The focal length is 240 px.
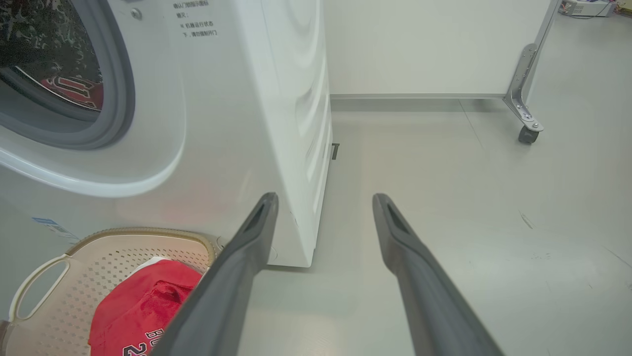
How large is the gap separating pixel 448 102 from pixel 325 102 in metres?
0.589

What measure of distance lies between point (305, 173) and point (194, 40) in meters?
0.255

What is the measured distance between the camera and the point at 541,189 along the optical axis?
58.3 centimetres

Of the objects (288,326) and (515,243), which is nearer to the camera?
(288,326)

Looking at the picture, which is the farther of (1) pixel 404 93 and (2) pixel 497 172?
(1) pixel 404 93

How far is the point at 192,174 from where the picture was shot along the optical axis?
0.312 m

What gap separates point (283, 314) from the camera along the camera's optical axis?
1.468ft

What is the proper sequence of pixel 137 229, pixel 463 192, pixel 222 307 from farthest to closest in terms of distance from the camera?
pixel 463 192
pixel 137 229
pixel 222 307

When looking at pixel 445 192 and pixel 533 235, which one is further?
pixel 445 192

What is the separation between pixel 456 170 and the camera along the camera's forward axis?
0.667 metres

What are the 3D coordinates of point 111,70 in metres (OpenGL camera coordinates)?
(-0.212, 0.128, -0.242)

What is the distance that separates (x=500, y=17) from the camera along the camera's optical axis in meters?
0.637

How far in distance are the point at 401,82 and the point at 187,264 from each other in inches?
32.47

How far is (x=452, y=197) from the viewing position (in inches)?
23.60

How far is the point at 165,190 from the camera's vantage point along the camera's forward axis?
0.342 metres

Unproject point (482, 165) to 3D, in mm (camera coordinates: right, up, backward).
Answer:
(471, 80, -668)

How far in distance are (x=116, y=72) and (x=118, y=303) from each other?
393 mm

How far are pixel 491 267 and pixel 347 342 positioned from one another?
318 millimetres

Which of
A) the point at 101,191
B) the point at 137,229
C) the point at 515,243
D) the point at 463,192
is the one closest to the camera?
the point at 101,191

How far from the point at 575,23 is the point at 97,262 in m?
2.887

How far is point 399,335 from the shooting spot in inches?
15.76

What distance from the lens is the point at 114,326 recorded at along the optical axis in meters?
0.377

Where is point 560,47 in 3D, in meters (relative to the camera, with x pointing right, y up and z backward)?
(1.368, 0.813, -1.252)
